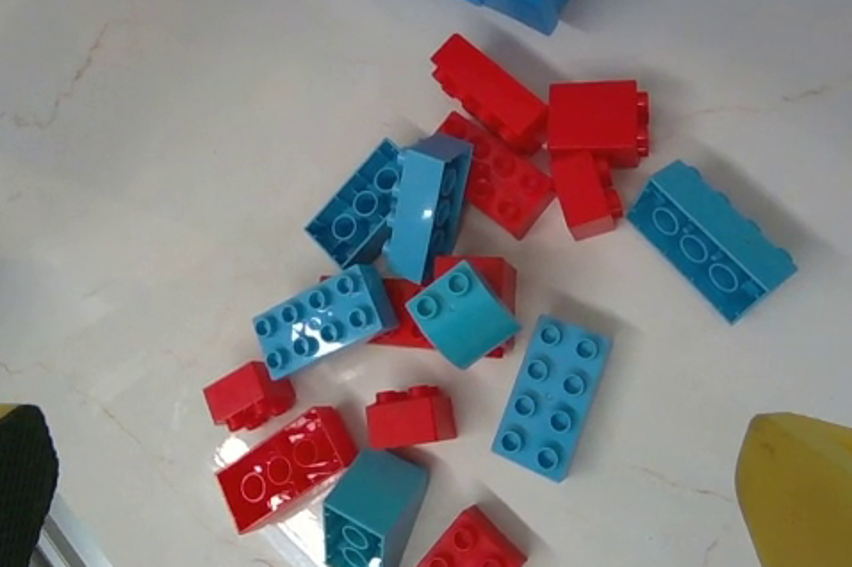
Where would the light blue lego @ (692, 225) land, bottom or top, once the image is given a quarter-turn counterclockwise?
Top
Which side should I shove the light blue brick @ (560, 369) from, left or right, so it slides out of the frame across the more distant side edge?
Right
Suppose the light blue brick @ (560, 369) stays put and the gripper edges right from the camera's view. Does the gap between them shrink?
Yes
